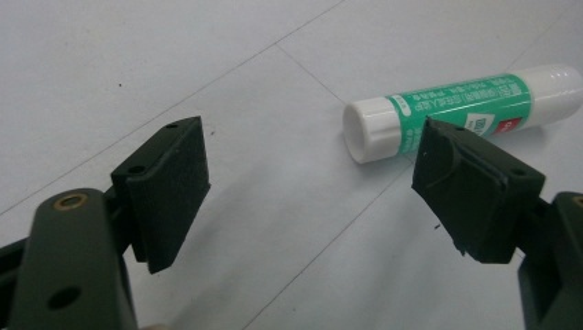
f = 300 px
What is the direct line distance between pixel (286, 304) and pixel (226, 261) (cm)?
~2.7 cm
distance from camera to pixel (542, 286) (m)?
Depth: 0.060 m.
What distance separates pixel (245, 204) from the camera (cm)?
Somewhere near 12.0 cm.
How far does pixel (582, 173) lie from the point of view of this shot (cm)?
I'd estimate 13.1 cm.
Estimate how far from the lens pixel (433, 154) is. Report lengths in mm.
Depth: 90 mm.
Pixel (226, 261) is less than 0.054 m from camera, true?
no
